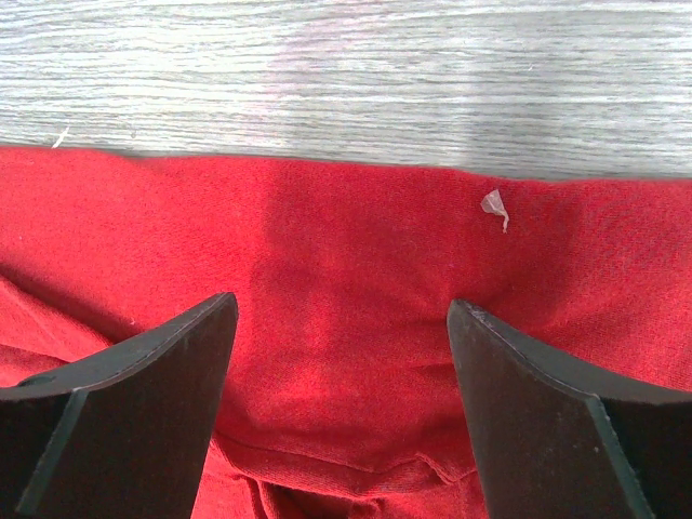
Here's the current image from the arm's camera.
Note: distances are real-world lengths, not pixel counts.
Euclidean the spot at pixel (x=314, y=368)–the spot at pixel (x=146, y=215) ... 97 mm
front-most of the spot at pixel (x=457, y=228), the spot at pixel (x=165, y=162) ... the spot at pixel (x=457, y=228)
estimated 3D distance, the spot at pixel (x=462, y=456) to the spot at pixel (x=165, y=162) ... 164 mm
